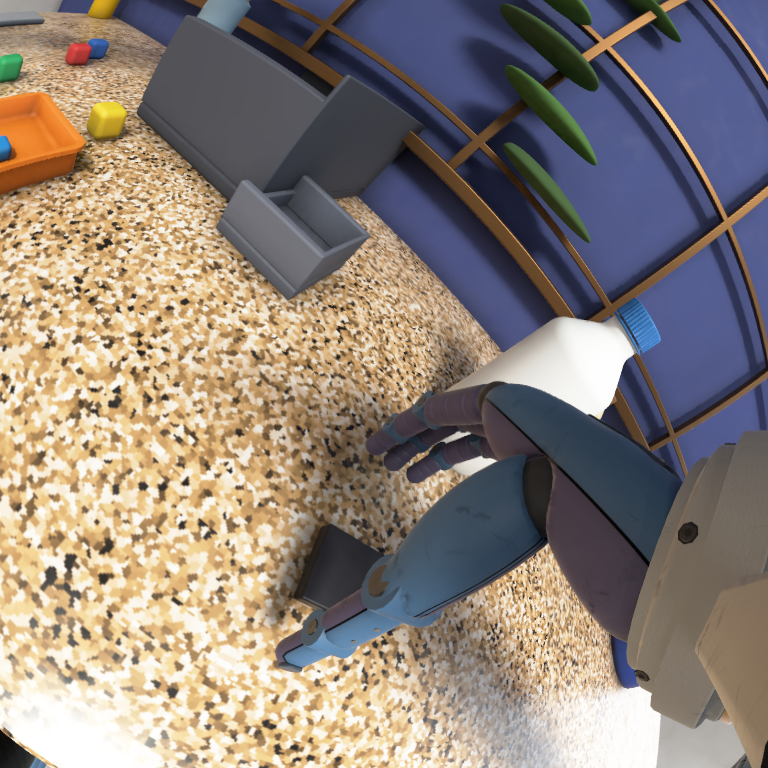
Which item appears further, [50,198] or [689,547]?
[50,198]

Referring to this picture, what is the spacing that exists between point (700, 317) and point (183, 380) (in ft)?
2.480

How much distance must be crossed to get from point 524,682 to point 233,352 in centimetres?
38.6

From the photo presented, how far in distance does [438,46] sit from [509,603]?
2.456ft

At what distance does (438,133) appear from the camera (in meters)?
0.443

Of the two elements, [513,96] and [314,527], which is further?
[513,96]

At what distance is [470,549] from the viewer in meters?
0.079

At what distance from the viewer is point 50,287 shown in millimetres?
134

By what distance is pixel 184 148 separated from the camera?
26.4cm

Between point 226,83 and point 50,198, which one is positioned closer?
point 50,198

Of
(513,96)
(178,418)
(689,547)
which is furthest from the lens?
(513,96)

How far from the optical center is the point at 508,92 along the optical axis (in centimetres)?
37.1

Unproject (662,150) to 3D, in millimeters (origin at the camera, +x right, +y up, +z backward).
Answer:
(440, 369, -327)

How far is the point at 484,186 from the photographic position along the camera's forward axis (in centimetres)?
47.1

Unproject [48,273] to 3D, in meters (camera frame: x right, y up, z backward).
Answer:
(-0.209, 0.069, -0.135)

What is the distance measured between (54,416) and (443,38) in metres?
0.657

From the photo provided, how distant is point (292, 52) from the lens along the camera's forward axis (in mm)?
370

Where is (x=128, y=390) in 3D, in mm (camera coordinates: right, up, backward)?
(-139, -4, -153)

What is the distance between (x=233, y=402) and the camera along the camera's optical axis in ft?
0.652

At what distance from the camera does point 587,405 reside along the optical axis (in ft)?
0.770

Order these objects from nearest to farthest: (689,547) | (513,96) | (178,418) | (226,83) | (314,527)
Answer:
(689,547), (178,418), (314,527), (226,83), (513,96)

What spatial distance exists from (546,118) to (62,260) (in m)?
0.517

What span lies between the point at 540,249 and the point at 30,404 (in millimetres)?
626
